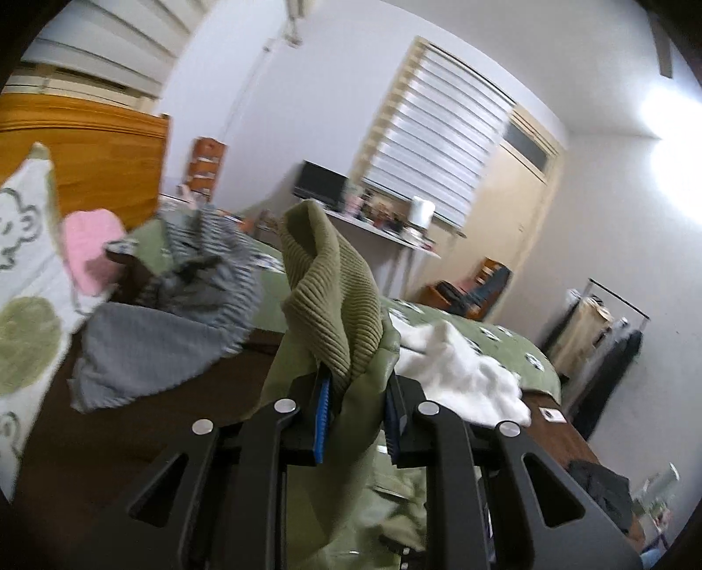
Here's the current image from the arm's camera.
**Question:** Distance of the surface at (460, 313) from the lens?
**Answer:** ~1.95 m

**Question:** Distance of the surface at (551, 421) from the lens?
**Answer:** ~0.78 m

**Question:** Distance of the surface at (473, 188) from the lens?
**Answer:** ~2.02 m

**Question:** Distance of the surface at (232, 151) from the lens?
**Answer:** ~1.67 m

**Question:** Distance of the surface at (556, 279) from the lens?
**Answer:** ~1.88 m

